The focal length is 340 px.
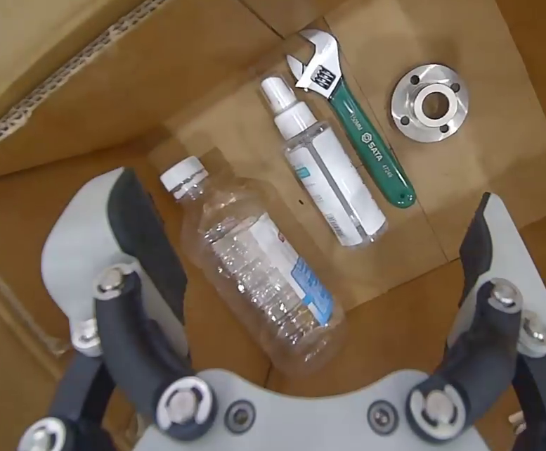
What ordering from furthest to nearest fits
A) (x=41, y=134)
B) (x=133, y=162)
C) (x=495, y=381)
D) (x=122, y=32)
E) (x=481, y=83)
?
1. (x=133, y=162)
2. (x=481, y=83)
3. (x=41, y=134)
4. (x=122, y=32)
5. (x=495, y=381)

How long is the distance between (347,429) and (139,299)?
2.10 inches

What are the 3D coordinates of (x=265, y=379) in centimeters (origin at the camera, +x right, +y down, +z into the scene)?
(-0.6, 12.5, 29.0)

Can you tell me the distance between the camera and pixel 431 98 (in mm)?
225

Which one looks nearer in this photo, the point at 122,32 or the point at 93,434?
the point at 93,434

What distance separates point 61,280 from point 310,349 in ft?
0.687

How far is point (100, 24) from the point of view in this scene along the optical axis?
107 millimetres

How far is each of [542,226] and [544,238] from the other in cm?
1.4

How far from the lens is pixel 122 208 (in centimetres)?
10.0

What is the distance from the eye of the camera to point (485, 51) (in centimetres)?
21.2

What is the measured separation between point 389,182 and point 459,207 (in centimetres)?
6.2

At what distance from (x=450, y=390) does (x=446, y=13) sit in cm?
25.4

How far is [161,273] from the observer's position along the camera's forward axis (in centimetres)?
10.4

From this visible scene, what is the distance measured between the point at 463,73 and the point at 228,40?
0.174m

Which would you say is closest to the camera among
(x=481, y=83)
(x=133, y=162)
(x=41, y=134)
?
(x=41, y=134)

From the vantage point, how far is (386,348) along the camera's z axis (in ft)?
0.810

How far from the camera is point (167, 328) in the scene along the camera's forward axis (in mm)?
90

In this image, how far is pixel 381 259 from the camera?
0.285m

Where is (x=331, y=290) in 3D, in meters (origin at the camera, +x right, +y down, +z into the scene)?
(0.052, 0.057, 0.302)

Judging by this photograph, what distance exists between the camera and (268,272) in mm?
250

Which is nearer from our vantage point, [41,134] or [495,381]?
[495,381]

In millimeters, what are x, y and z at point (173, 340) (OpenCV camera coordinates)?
(-24, 28, 89)

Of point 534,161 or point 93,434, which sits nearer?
point 93,434
